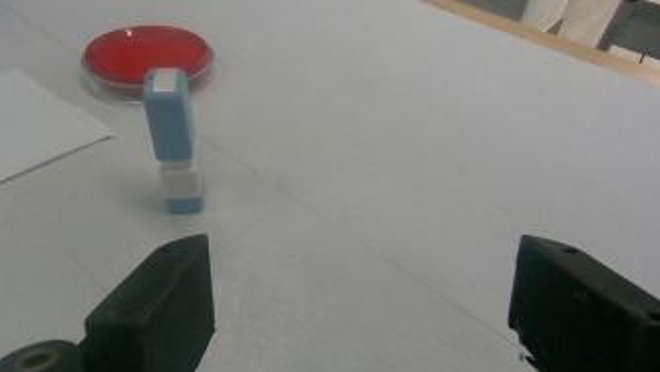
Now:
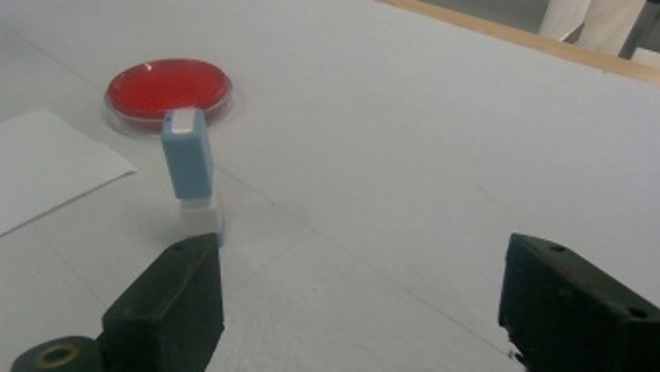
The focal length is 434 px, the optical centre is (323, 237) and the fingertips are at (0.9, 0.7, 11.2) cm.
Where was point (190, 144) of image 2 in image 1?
[173, 103]
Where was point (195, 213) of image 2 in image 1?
[176, 176]
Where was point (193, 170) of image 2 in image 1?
[175, 130]
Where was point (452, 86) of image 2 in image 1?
[435, 67]
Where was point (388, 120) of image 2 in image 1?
[371, 97]
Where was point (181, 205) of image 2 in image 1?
[162, 168]
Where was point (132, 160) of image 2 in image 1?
[110, 125]
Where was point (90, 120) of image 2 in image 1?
[66, 84]
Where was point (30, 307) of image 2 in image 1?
[5, 266]
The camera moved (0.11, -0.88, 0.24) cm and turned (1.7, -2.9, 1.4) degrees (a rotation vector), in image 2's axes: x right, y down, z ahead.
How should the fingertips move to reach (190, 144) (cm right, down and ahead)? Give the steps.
Match in image 1: (173, 103)
Lens distortion: small
With the camera's turn undone = (173, 103) rotated by (-1.7, 2.9, -1.4) degrees = (195, 122)
Parallax in y = 122 - 144 = -22 px
Pixels from centre = 122 - 237 = -115 px
Depth = (focal length * move down - pixels from centre * move ahead) / parallax = (434 * (-0.88) - (-115) * 0.24) / (-22) = (-381.92 - (-27.6)) / (-22) = -354.32 / (-22) = 16.1 cm
Right of the camera = (x - centre x) * depth / focal length = (190 - 323) * 16.1 / 434 = -4.9 cm
Down from the camera = (y - centre y) * depth / focal length = (144 - 237) * 16.1 / 434 = -3.5 cm
From the fingertips = (right, down, depth) - fingertips = (-4.9, -3.5, 16.1) - (0.9, 0.7, 11.2) = (-5.8, -4.2, 4.9) cm
Would closing now pinch that exact spot? no
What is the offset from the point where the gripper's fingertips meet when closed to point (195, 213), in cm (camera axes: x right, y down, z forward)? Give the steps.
Match in image 1: (176, 176)
Lens distortion: small
With the camera's turn undone = (176, 176) rotated by (-1.7, 2.9, -1.4) degrees = (199, 193)
Parallax in y = 193 - 213 = -20 px
Pixels from centre = 193 - 237 = -44 px
Depth = (focal length * move down - pixels from centre * move ahead) / parallax = (434 * (-0.88) - (-44) * 0.24) / (-20) = (-381.92 - (-10.56)) / (-20) = -371.36 / (-20) = 18.6 cm
Right of the camera = (x - centre x) * depth / focal length = (195 - 323) * 18.6 / 434 = -5.5 cm
Down from the camera = (y - centre y) * depth / focal length = (213 - 237) * 18.6 / 434 = -1.0 cm
From the fingertips = (right, down, depth) - fingertips = (-5.5, -1.0, 18.6) - (0.9, 0.7, 11.2) = (-6.4, -1.7, 7.4) cm
Would closing now pinch that exact spot? no
